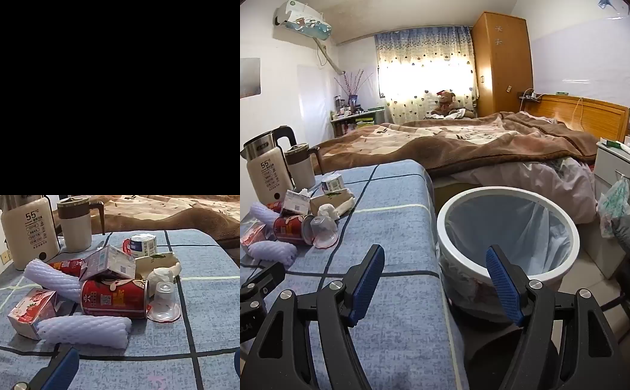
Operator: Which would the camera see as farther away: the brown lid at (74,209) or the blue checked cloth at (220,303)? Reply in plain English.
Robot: The brown lid.
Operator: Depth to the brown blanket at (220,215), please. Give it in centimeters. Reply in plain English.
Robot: Looks like 64.8 cm.
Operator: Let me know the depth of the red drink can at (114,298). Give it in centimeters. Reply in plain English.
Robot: Maybe 22.9 cm.
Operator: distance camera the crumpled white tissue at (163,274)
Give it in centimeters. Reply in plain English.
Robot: Close to 25.2 cm.
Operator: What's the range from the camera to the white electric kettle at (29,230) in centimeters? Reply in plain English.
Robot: It's about 39.9 cm away.
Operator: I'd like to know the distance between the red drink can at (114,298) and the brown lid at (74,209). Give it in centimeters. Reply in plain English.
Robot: Around 29.8 cm.
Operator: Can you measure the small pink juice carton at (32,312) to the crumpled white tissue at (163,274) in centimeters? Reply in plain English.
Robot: Just about 19.0 cm.
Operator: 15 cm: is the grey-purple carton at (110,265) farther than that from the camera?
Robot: Yes.
